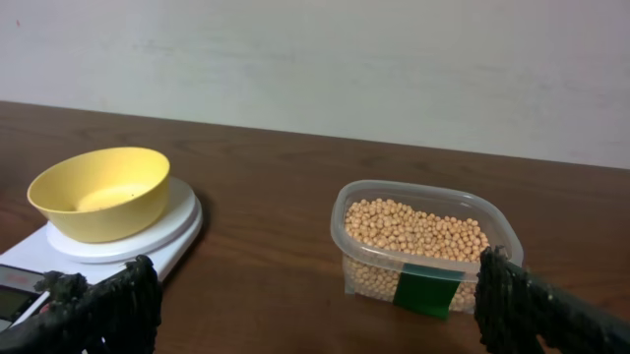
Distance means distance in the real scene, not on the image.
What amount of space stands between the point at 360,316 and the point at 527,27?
484 mm

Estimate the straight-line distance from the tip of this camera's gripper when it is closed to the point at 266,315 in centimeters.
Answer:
20.8

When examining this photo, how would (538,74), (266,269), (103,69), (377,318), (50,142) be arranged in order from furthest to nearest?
1. (103,69)
2. (50,142)
3. (538,74)
4. (266,269)
5. (377,318)

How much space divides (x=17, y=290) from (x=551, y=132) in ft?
2.399

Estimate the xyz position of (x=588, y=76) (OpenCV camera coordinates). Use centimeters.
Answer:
(42.8, -15.4, 49.0)

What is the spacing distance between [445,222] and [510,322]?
10.18 inches

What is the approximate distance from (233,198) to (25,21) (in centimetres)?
57.3

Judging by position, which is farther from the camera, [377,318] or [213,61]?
[213,61]

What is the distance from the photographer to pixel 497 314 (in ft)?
0.265

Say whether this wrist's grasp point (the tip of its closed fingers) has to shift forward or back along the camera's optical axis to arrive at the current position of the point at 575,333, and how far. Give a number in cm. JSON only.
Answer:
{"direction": "back", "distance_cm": 3.6}

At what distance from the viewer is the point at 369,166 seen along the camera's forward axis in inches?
20.36

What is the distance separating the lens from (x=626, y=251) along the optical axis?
14.48 inches

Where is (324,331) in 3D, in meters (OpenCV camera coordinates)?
(0.010, 0.132, 0.267)

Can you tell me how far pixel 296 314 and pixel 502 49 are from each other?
1.612 feet

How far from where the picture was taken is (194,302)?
0.288 metres

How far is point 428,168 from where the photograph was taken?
1.696 feet

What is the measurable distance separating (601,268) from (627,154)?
1.068 feet

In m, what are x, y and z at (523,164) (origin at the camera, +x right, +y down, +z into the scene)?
(0.361, -0.018, 0.542)

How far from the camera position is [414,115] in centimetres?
56.5

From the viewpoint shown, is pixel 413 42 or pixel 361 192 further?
pixel 413 42

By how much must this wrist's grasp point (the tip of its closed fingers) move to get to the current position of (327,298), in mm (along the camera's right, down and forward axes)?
(14, 80, 202)

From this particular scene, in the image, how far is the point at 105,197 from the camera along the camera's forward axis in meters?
0.344

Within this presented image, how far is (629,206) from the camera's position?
0.445 metres

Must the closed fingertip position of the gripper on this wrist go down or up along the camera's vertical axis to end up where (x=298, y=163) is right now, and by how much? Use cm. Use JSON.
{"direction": "up", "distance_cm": 5.4}

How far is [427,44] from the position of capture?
19.95 inches

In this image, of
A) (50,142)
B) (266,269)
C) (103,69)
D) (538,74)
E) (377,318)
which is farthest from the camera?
(103,69)

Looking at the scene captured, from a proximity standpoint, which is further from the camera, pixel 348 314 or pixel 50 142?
pixel 50 142
